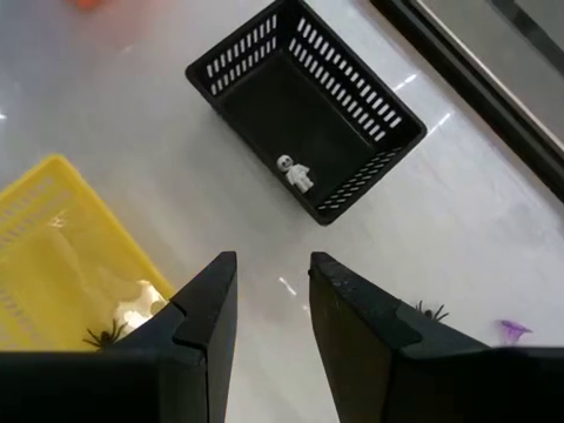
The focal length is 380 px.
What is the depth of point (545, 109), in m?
1.339
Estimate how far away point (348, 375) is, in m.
0.079
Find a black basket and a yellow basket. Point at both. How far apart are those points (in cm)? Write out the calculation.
Black basket: at (300, 98), depth ~ 33.7 cm
Yellow basket: at (37, 266), depth ~ 29.9 cm
Gap in the image plane ~ 25.6 cm
Depth gap = 33.7 - 29.9 = 3.8 cm
Total distance = sqrt(gap in the image plane**2 + depth gap**2) = sqrt(25.6**2 + 3.8**2) = 25.9 cm
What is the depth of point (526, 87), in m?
1.352
